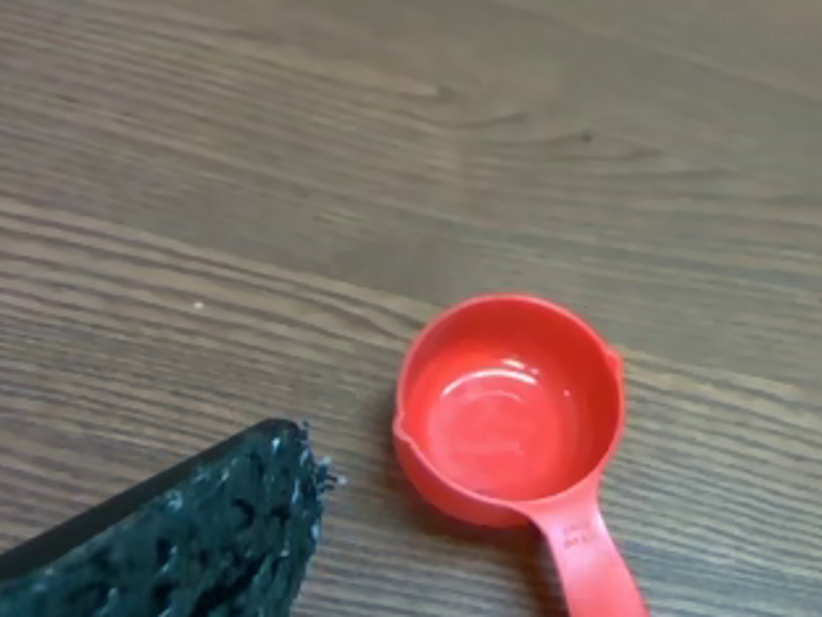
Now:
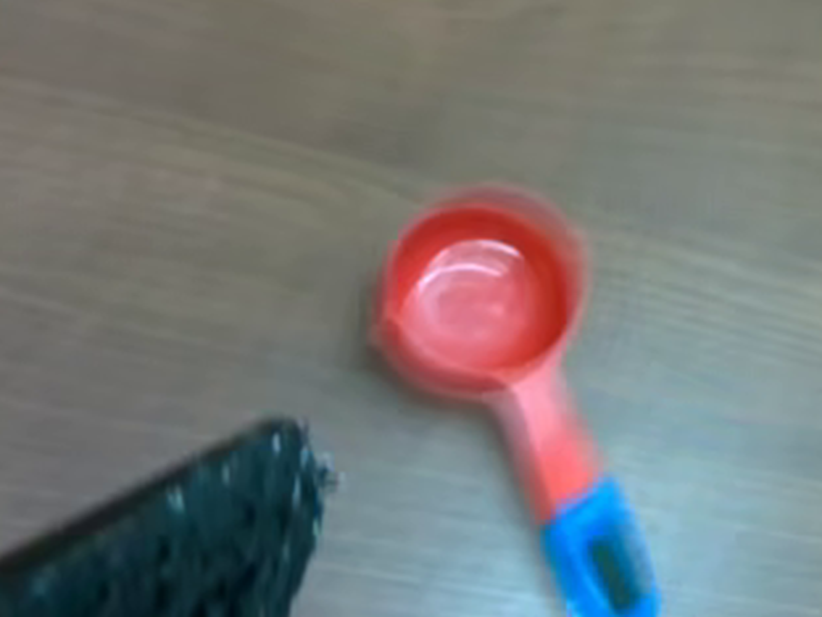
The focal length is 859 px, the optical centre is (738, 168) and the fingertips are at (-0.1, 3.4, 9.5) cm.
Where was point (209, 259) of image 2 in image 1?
[191, 381]
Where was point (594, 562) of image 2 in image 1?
out of view
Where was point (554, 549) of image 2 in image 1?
out of view
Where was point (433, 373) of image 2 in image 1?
[454, 498]
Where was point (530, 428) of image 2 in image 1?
[565, 565]
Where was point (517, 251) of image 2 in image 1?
[545, 367]
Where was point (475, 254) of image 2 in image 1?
[498, 369]
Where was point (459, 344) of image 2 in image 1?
[483, 468]
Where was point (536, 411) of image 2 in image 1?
[571, 547]
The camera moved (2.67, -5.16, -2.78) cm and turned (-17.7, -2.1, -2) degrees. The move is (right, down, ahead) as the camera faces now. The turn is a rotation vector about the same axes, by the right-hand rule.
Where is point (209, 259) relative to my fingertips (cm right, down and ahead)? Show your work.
In image 1: (191, 381)
Lens distortion: small
Without the rotation = (191, 381) rotated by (17.7, 2.1, 2) degrees = (244, 92)
Shift in y = 92 − 259 = -167 px
Pixels from centre = 92 − 168 = -76 px
Depth = (focal length × move down − pixels from centre × move ahead) / shift = (859 × (-5.16) − (-76) × (-2.78)) / (-167) = (-4432.44 − 211.28) / (-167) = -4643.72 / (-167) = 27.8 cm
Right of the camera ≈ -17.3 cm
Down from the camera ≈ 3.0 cm
From the fingertips = (right, down, depth) − fingertips = (-17.3, 3.0, 27.8) − (-0.1, 3.4, 9.5) = (-17.2, -0.4, 18.3) cm
Would the fingertips close on that exact spot? no
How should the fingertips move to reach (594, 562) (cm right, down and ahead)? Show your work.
In image 1: out of view, so can't triangulate
Depth ≈ 26.1 cm
Right of the camera = (x − centre x) × depth / focal length = (594 − 738) × 26.1 / 859 = -4.4 cm
Down from the camera = (y − centre y) × depth / focal length = (562 − 168) × 26.1 / 859 = 12.0 cm
From the fingertips = (right, down, depth) − fingertips = (-4.4, 12.0, 26.1) − (-0.1, 3.4, 9.5) = (-4.3, 8.6, 16.6) cm
Would the fingertips close on that exact spot? no
